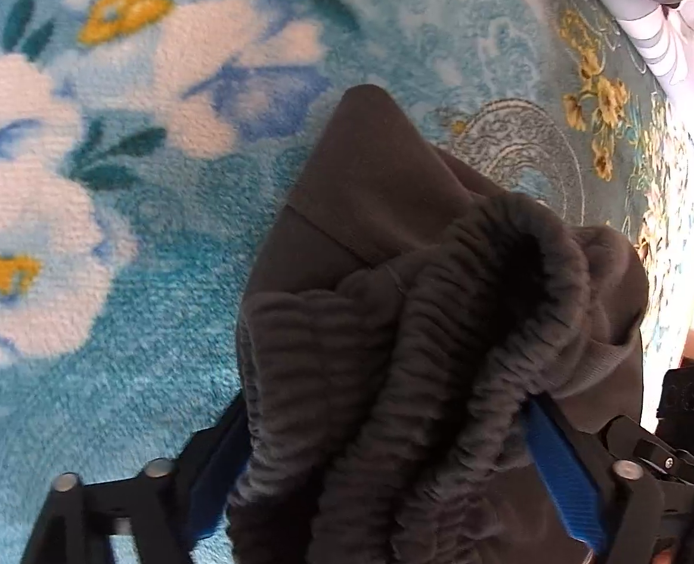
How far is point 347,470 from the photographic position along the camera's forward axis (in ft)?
0.306

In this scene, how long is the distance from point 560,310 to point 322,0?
0.142 metres

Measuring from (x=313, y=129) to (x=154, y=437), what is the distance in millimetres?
135

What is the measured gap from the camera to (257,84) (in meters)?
0.116

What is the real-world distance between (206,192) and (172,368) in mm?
64

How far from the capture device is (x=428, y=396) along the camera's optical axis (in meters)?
0.095

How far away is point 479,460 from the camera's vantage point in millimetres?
91

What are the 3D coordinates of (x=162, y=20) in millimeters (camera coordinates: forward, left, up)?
(91, 67, 89)

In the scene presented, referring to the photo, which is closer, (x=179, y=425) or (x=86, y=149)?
(x=86, y=149)

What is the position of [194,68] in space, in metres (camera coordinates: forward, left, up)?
(0.103, 0.054, 0.072)

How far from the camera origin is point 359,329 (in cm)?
10.1

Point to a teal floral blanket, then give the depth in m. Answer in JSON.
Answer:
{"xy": [144, 348], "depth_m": 0.117}

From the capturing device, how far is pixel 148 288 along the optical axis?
4.49 inches

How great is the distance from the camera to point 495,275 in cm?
9.4

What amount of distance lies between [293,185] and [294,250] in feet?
0.094

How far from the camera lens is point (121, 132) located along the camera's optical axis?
9.7 cm

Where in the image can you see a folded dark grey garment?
[414,259]
